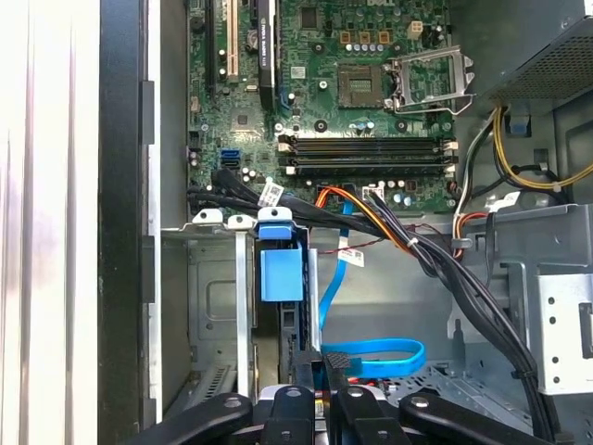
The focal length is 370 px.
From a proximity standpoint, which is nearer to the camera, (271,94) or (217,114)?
(271,94)

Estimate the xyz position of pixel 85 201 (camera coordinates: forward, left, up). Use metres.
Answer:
(0.341, 0.196, 0.025)

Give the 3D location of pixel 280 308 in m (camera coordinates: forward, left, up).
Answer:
(0.191, 0.008, -0.042)

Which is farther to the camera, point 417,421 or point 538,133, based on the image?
point 538,133

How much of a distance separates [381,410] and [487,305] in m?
0.18

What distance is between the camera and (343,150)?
32.6cm

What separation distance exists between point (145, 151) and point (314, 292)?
4.36 inches

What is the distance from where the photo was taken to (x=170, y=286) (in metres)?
0.28

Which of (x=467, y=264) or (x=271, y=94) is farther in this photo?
(x=467, y=264)

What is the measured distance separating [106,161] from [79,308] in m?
0.23

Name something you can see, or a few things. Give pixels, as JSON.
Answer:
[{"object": "blue cable", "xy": [378, 368]}]

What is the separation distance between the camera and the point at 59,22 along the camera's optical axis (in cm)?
35.3

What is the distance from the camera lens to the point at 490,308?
9.46 inches

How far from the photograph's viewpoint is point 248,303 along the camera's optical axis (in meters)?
0.19

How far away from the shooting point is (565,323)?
0.19 meters

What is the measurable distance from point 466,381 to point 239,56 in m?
0.35

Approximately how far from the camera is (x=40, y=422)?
0.33 meters

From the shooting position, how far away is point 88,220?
1.116 ft
